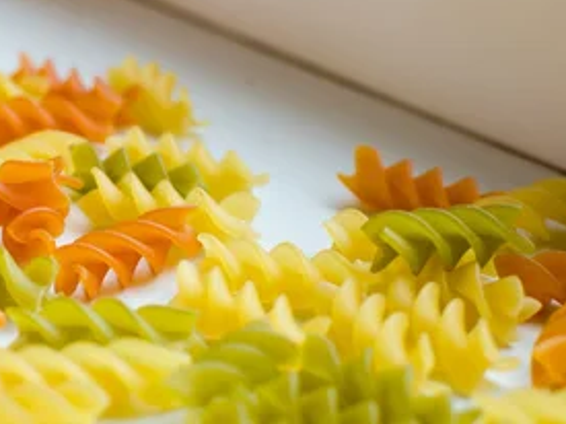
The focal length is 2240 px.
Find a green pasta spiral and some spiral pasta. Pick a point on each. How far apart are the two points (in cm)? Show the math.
Green pasta spiral: at (103, 322), depth ≈ 37.9 cm
Spiral pasta: at (89, 365), depth ≈ 36.4 cm
Gap across the image ≈ 0.6 cm
Depth gap = 37.9 − 36.4 = 1.5 cm
Distance = √(gap across the image² + depth gap²) = √(0.6² + 1.5²) = 1.6 cm
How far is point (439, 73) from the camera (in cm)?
49.3
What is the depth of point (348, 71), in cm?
51.8
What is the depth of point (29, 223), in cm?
41.6
